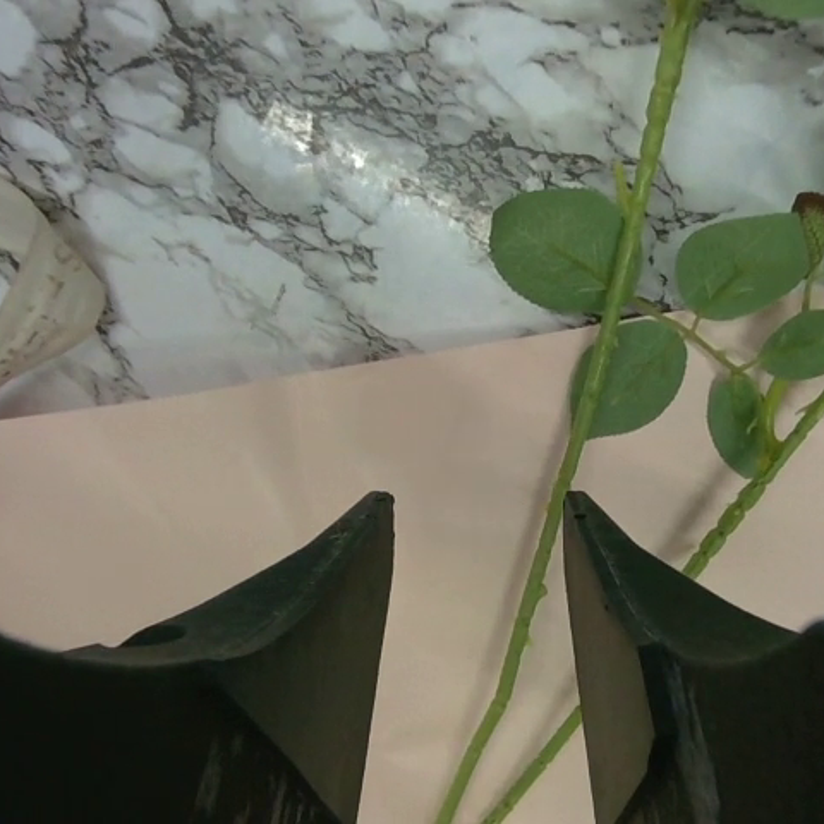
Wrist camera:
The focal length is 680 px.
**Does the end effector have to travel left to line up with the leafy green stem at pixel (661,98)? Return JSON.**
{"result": false}

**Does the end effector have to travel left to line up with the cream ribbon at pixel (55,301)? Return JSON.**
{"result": true}

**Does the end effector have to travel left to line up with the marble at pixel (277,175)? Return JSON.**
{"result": true}

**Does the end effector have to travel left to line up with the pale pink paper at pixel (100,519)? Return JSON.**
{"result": true}

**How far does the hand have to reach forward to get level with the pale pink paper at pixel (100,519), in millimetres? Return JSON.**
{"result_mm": 42}

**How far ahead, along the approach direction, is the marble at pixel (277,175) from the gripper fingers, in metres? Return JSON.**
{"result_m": 0.108}

